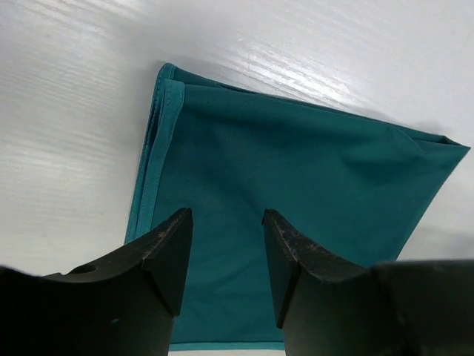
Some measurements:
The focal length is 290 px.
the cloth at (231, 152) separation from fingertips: 6 centimetres
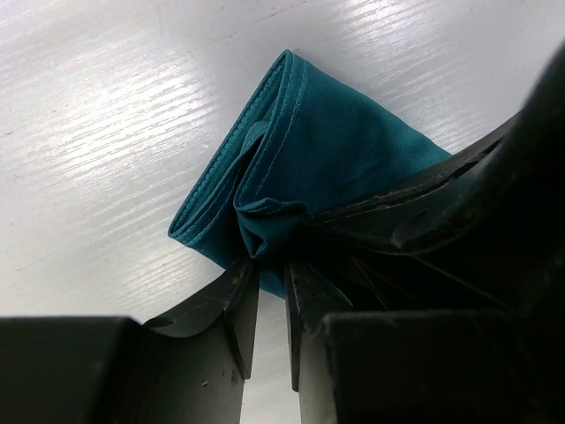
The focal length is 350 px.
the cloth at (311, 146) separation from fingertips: 5 centimetres
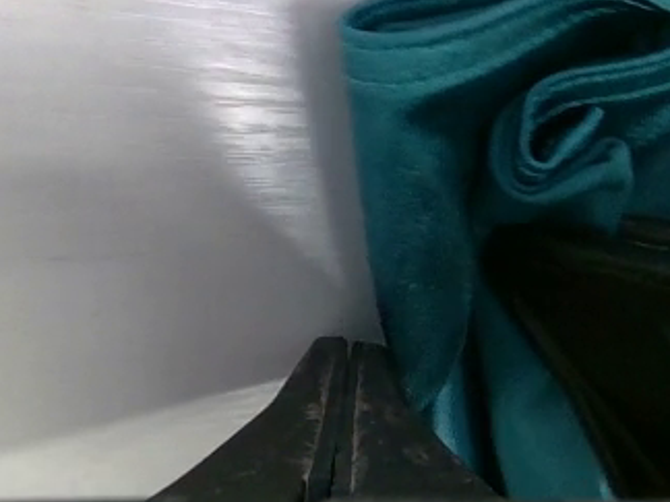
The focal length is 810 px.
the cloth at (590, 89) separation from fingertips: 6 centimetres
